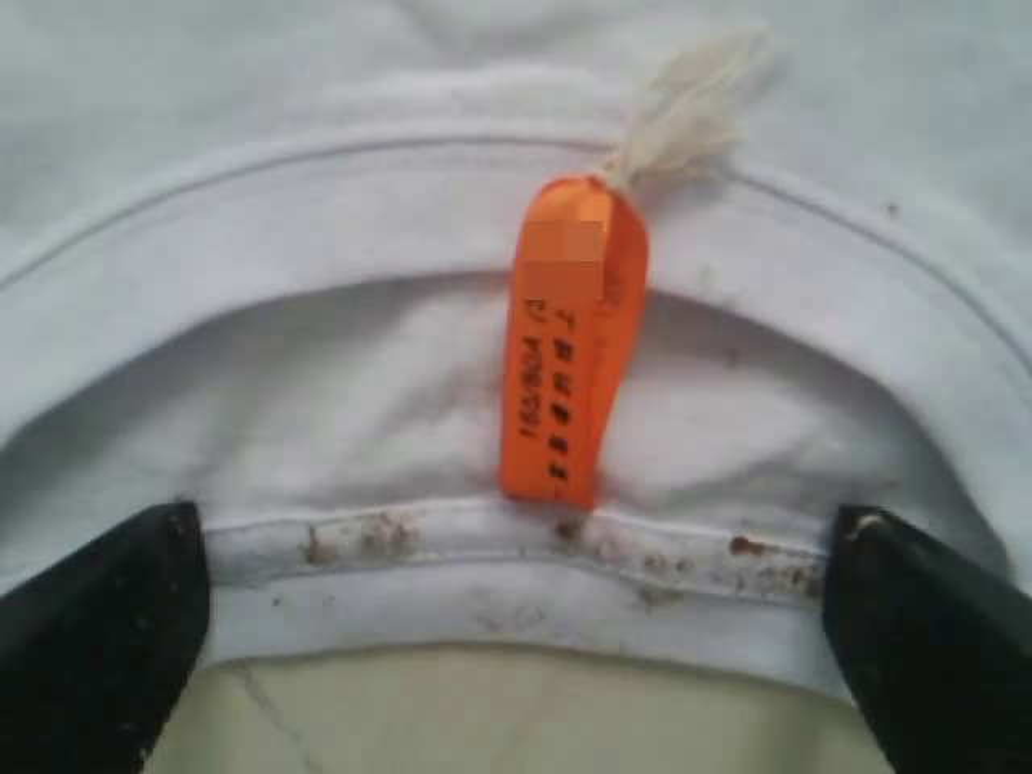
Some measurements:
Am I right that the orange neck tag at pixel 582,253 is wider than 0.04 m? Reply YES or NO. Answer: NO
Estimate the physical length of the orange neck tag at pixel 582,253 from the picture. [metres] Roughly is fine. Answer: 0.05 m
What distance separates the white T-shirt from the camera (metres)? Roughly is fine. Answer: 0.11 m
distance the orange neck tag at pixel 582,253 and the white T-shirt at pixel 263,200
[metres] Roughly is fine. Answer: 0.05 m
